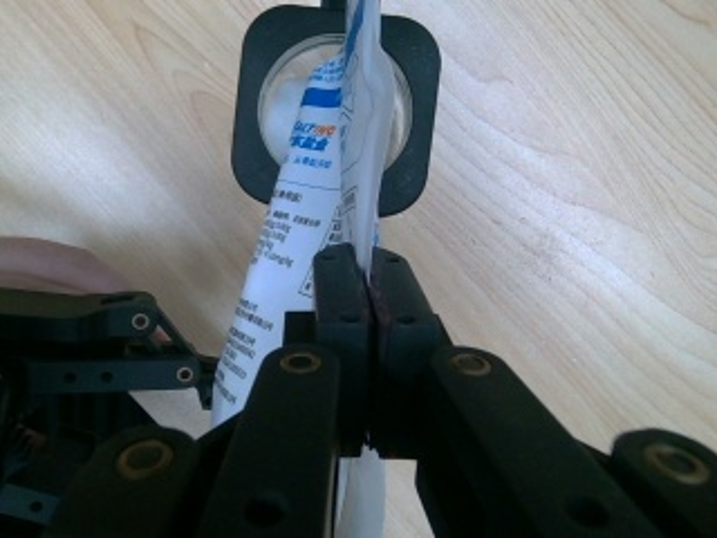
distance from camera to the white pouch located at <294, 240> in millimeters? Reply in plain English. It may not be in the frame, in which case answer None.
Roughly 135 mm.
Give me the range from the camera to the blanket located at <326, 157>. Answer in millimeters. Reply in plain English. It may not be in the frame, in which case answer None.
None
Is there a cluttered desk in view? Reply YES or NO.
NO
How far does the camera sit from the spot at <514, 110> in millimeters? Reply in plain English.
The depth is 269 mm.
